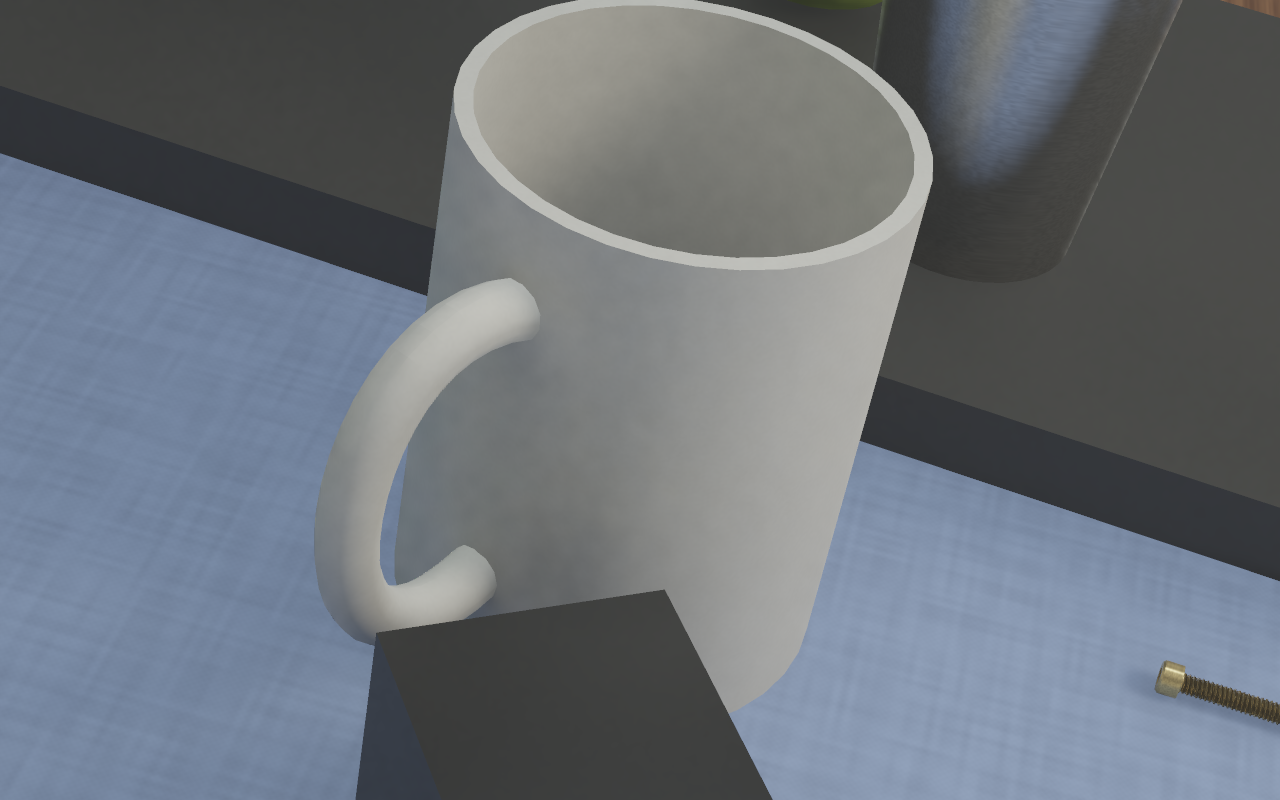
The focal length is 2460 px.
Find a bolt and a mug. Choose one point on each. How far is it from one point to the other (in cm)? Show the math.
Bolt: pixel (1213, 693), depth ≈ 44.2 cm
Mug: pixel (631, 346), depth ≈ 36.6 cm
Difference across the image ≈ 12.0 cm
Depth difference = 44.2 - 36.6 = 7.6 cm
Total distance = sqrt(difference across the image^2 + depth difference^2) = sqrt(12.0^2 + 7.6^2) = 14.2 cm
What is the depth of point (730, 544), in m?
0.39
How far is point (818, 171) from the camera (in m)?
0.42
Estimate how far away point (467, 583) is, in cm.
40.0
